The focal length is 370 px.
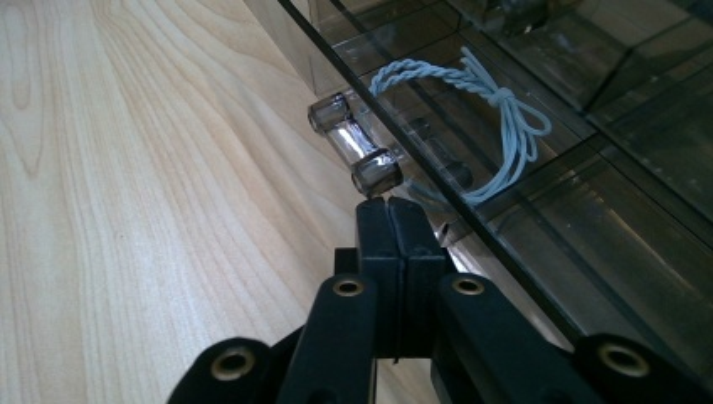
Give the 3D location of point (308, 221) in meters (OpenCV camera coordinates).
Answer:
(-0.020, 0.008, 0.153)

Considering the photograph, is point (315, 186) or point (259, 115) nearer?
point (315, 186)

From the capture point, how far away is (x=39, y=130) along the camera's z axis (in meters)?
0.183

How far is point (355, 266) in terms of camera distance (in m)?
0.085

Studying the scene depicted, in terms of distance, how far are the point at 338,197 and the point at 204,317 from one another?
0.070 meters

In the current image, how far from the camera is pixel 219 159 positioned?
17.0 centimetres

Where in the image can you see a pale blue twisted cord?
[481, 90]

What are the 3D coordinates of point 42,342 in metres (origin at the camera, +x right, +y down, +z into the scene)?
(-0.115, 0.052, 0.134)

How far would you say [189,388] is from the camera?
0.164ft

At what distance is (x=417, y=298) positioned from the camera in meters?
0.075

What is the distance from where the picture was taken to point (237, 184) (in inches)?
6.41

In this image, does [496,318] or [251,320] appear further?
[251,320]

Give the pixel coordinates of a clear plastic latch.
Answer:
(353, 142)

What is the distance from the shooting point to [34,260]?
0.491 ft

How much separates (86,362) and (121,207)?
0.063 meters

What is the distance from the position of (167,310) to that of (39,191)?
91mm

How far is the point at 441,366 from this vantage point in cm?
7.0

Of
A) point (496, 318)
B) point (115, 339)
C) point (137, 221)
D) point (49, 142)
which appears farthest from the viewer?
point (49, 142)

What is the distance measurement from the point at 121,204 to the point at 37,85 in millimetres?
104
